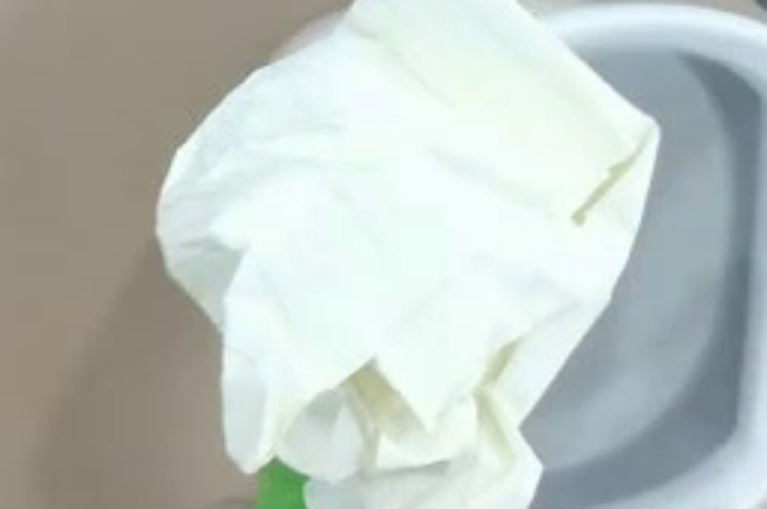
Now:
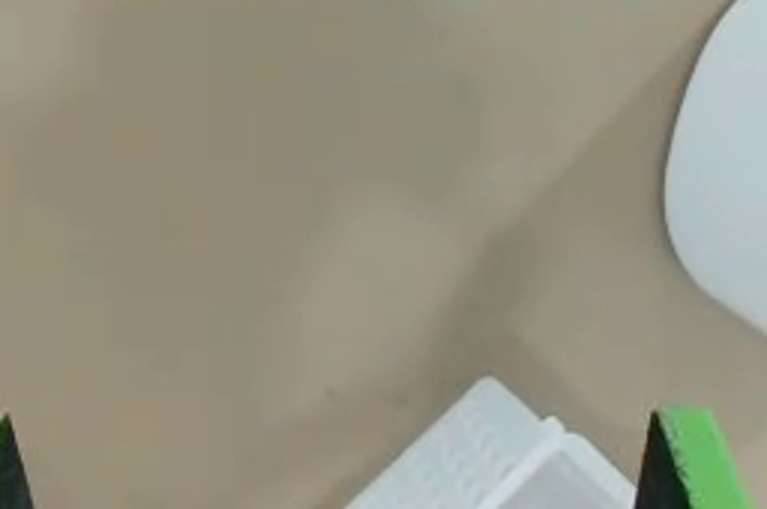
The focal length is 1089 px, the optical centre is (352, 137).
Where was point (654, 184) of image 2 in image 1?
hidden
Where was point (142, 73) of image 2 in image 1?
out of view
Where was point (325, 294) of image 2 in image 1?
out of view
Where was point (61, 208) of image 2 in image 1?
out of view
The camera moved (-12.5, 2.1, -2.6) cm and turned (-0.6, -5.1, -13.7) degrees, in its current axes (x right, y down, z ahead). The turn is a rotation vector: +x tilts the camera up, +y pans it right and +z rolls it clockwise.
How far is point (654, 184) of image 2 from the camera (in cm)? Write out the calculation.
In image 1: hidden, so can't triangulate
Estimated depth: about 37.4 cm
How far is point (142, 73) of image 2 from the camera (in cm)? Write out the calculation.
In image 1: out of view, so can't triangulate
Estimated depth: about 33.2 cm
